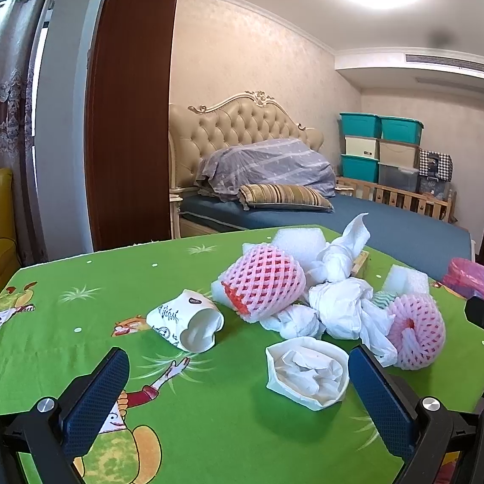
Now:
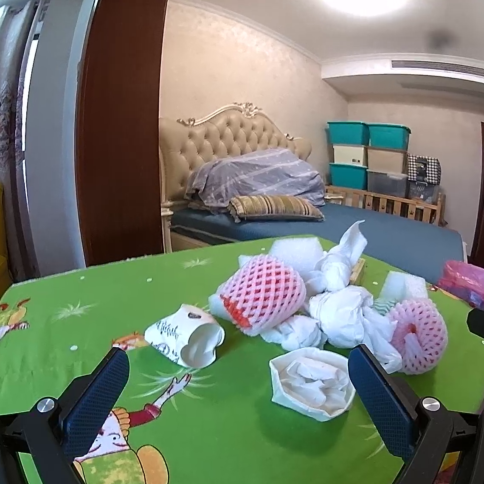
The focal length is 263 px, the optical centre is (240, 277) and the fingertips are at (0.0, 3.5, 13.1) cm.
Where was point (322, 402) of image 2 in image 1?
[314, 391]
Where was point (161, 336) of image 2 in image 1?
[162, 320]
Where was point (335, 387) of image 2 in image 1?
[328, 378]
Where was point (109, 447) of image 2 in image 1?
[107, 426]
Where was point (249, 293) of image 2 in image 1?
[249, 280]
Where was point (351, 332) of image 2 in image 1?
[349, 324]
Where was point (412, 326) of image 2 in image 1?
[410, 321]
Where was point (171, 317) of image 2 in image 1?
[172, 302]
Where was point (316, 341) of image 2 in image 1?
[314, 331]
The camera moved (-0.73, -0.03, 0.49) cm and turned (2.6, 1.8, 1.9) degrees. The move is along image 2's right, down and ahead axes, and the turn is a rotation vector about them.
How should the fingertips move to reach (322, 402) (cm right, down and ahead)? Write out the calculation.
In image 1: (314, 391)
Lens distortion: too large to triangulate
Estimated depth ~ 18.9 cm
Right of the camera ~ 6.7 cm
Down from the camera ~ 10.2 cm
Offset = (right, down, depth) - fingertips = (6.7, 10.2, 18.9) - (0.0, 3.5, 13.1) = (6.7, 6.7, 5.8) cm
Would the fingertips close on that exact spot? no
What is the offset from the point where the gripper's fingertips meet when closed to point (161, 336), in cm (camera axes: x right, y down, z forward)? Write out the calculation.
In image 1: (162, 320)
Lens distortion: small
With the camera's turn undone = (162, 320) rotated by (-2.6, -1.8, -1.9) degrees = (154, 336)
Shift in x = 154 - 161 = -7 px, too small to triangulate
Estimated depth ~ 24.5 cm
Right of the camera ~ -7.7 cm
Down from the camera ~ 5.9 cm
Offset = (right, down, depth) - fingertips = (-7.7, 5.9, 24.5) - (0.0, 3.5, 13.1) = (-7.7, 2.4, 11.4) cm
Would the fingertips close on that exact spot? no
